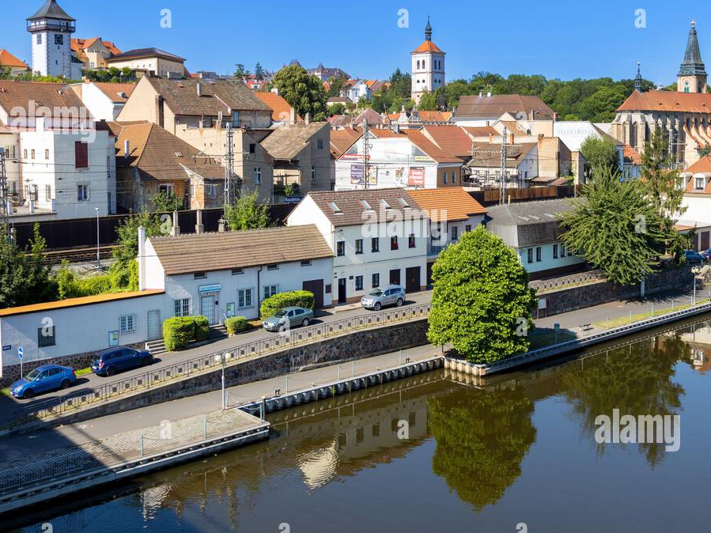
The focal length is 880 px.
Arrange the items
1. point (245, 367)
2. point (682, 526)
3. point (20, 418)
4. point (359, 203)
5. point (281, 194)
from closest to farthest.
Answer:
point (682, 526)
point (20, 418)
point (245, 367)
point (359, 203)
point (281, 194)

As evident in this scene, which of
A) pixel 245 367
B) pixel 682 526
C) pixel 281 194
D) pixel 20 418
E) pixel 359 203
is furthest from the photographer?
pixel 281 194

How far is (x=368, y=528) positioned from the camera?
23.3 meters

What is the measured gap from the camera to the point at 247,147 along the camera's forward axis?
54566 mm

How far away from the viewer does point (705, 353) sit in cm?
4175

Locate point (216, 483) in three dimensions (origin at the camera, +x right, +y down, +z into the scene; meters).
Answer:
(-4.03, 6.31, 26.00)

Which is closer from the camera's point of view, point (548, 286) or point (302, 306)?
point (302, 306)

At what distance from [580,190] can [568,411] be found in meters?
29.6

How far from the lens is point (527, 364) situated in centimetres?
3842

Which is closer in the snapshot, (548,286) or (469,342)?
(469,342)

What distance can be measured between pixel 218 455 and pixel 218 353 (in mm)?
6378

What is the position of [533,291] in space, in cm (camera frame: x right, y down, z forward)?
(800, 112, 3938)

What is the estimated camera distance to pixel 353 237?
138 feet

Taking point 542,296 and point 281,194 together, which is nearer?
point 542,296

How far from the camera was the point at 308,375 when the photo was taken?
1365 inches

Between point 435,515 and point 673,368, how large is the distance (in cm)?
1925

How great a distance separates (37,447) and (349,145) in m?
45.3

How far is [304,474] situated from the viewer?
2708cm

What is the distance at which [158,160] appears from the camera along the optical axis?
52146 millimetres

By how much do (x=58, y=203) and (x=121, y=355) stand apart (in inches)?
691

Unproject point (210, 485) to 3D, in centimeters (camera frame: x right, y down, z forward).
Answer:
(-416, 633, 2583)

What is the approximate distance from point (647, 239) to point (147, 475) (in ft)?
105

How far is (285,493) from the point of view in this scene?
2545 centimetres
